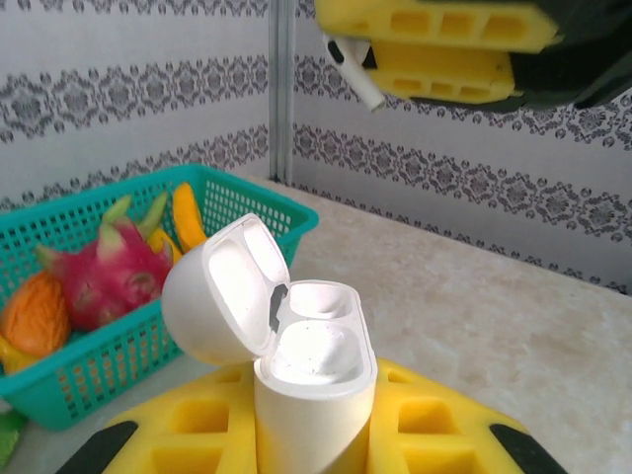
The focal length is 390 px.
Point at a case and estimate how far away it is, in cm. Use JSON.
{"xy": [316, 390], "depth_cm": 6.0}
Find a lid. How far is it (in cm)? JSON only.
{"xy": [212, 291], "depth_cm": 5.8}
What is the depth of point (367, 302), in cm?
48.8
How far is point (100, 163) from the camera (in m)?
0.546
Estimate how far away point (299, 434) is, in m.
0.060
